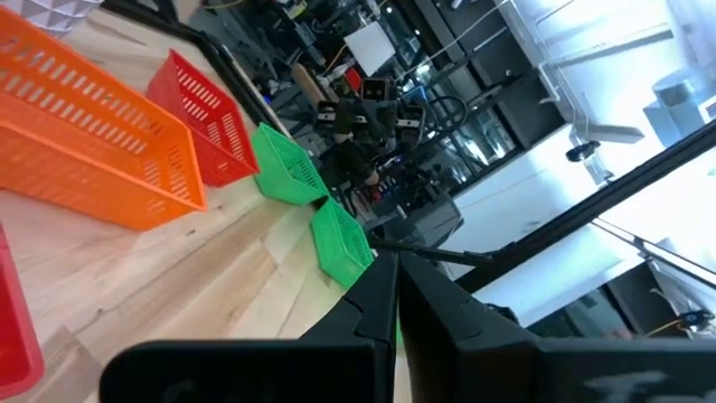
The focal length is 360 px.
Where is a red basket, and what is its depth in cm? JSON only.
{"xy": [195, 91], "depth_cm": 48.4}
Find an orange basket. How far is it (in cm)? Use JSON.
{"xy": [68, 171], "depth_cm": 22.4}
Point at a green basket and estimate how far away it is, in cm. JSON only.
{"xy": [289, 180], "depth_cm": 55.6}
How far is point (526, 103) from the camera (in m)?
4.223
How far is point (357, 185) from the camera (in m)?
0.773
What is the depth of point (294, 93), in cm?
217.0
